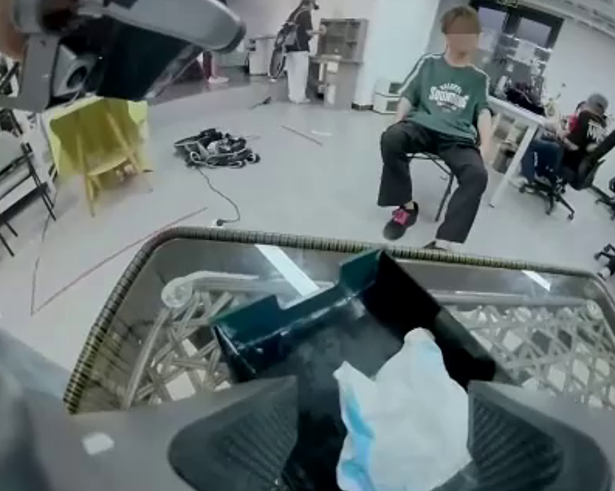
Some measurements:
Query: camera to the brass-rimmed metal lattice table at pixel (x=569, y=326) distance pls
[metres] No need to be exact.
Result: Approximately 0.15 m.
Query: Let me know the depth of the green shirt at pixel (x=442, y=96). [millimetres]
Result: Approximately 1083 mm.
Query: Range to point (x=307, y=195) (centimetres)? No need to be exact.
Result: Approximately 154 cm.
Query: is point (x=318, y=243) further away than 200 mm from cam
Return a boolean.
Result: True
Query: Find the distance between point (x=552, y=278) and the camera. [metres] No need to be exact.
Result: Approximately 0.19 m.
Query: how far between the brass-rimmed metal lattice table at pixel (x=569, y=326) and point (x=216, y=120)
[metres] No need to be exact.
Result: Approximately 3.52 m.
